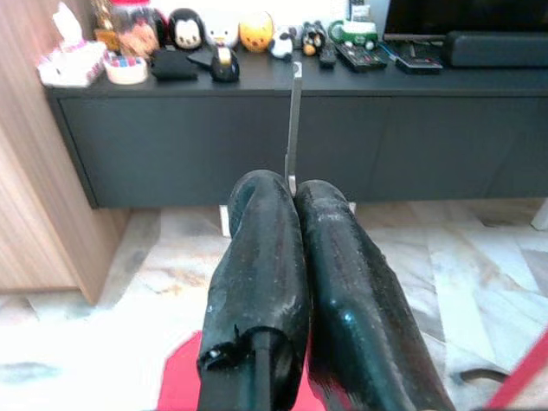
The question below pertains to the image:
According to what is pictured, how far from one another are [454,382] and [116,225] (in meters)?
1.019

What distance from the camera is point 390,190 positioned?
973mm

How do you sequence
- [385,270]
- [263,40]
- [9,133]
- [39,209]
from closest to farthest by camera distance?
[385,270], [9,133], [39,209], [263,40]

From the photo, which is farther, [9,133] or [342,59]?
[342,59]

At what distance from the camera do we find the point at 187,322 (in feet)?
3.030

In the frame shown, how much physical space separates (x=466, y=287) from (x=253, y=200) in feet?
3.688

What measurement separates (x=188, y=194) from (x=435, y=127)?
2.145 feet

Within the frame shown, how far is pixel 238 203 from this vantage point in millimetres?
84

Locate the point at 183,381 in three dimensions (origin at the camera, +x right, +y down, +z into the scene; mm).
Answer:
(-102, 198, 395)

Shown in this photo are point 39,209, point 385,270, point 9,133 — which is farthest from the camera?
point 39,209

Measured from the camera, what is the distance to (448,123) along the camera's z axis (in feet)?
2.808

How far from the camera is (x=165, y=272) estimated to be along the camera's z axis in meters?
1.046

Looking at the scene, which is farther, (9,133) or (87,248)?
(87,248)

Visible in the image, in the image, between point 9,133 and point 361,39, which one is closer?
point 9,133

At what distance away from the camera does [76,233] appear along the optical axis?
2.826ft

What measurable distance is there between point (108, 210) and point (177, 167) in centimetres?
31.5

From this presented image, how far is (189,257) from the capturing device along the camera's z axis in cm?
109.3

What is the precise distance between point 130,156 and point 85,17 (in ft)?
1.386

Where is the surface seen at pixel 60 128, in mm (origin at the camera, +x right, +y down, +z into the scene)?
(-489, -176, 793)

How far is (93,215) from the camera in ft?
3.106

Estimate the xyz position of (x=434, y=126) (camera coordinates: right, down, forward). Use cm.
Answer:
(39.7, -19.5, 85.9)

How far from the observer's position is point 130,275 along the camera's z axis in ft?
3.394

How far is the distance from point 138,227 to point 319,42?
82.3cm
